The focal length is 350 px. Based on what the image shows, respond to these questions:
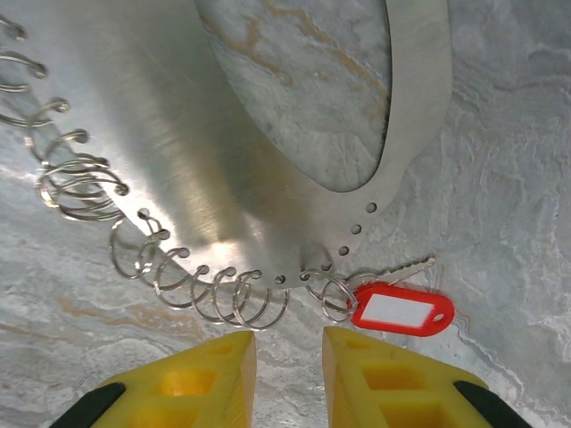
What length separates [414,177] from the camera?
12.5 centimetres

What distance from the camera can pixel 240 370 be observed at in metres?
0.07

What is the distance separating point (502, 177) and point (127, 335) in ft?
0.52

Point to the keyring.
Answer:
(403, 309)

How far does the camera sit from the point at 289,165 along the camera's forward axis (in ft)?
0.39

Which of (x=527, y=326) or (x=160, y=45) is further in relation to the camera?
(x=527, y=326)

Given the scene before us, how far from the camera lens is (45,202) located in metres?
0.12

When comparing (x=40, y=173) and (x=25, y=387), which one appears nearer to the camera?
(x=40, y=173)

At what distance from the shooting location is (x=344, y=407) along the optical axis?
0.06m

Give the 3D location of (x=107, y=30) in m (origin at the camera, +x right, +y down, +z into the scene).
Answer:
(-0.051, -0.053, 0.099)

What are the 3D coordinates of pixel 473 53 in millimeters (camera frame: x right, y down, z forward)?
(60, -52, 111)

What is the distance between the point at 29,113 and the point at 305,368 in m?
0.14

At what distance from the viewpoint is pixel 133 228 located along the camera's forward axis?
12.2 centimetres

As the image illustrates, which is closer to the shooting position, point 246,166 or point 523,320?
point 246,166

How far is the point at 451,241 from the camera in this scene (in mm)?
137

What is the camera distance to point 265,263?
0.434ft

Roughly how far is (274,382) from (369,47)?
0.14 metres

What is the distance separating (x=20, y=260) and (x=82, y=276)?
2.1 cm
